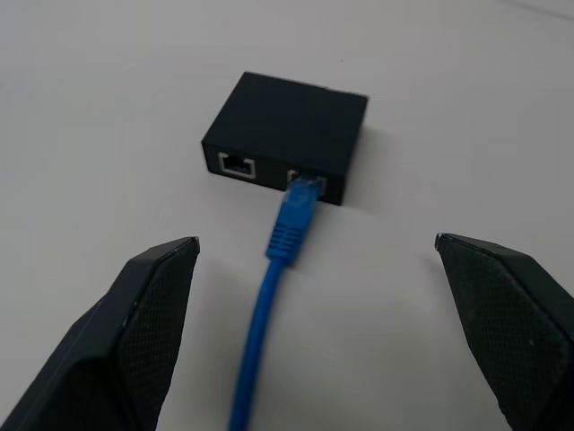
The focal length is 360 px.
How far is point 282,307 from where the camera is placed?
11.0 cm

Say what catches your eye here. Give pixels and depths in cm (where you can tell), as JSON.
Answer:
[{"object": "blue Ethernet cable", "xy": [269, 304]}, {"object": "small black box", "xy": [289, 136], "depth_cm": 12.7}]

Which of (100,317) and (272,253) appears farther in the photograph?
(272,253)

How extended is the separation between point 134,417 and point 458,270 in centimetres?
8.0

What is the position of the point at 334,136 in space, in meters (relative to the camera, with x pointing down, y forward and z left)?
(-0.028, 0.127, -0.019)

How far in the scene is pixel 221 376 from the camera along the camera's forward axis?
98 millimetres

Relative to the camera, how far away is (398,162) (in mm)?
145

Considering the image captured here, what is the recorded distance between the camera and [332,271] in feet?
0.388

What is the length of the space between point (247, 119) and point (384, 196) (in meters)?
0.060

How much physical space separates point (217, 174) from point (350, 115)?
0.057 metres

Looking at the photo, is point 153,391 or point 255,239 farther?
point 255,239

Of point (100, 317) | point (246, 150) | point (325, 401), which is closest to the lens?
point (100, 317)

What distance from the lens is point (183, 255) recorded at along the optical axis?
88 millimetres

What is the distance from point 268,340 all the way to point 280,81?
0.100 m

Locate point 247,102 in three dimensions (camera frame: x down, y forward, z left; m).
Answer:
(-0.044, 0.138, 0.013)

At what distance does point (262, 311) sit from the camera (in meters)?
0.105

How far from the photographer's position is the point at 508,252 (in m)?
0.076

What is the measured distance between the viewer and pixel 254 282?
0.115 m
